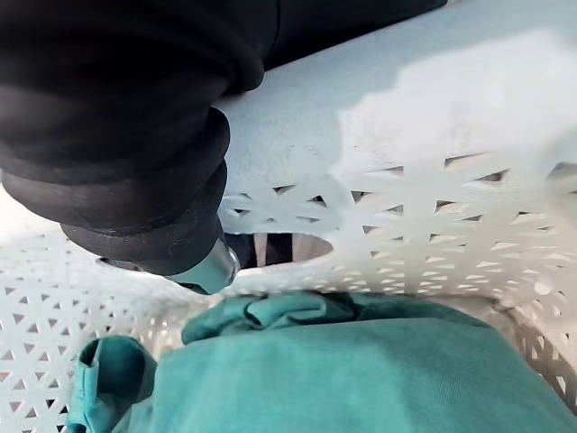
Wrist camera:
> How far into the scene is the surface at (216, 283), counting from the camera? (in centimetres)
The depth is 9.7 centimetres.
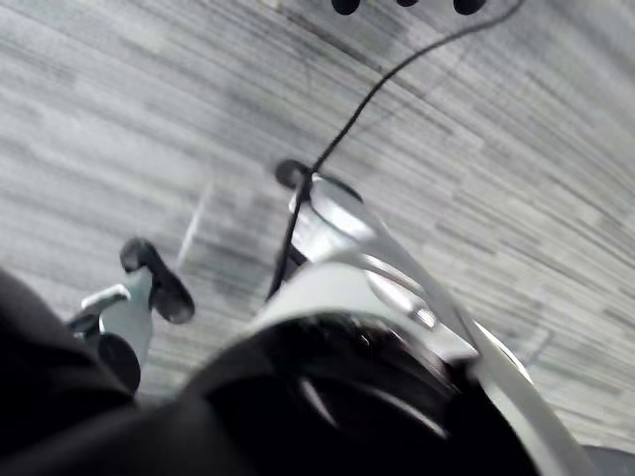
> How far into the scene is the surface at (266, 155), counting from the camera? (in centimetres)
The depth is 61.1 centimetres.
